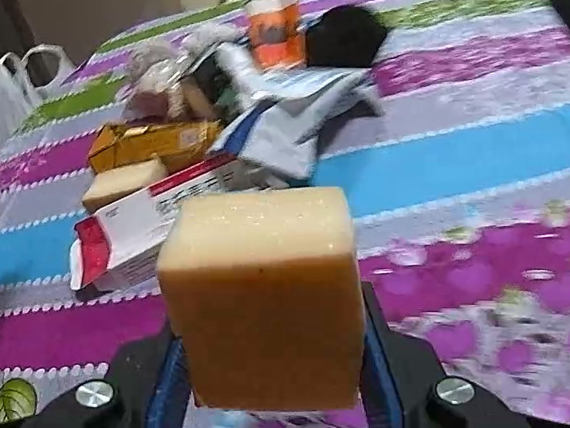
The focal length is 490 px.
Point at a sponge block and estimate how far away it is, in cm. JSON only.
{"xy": [265, 295], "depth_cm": 9.3}
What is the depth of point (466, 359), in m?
0.188
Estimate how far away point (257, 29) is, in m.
0.387
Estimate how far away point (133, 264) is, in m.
0.268
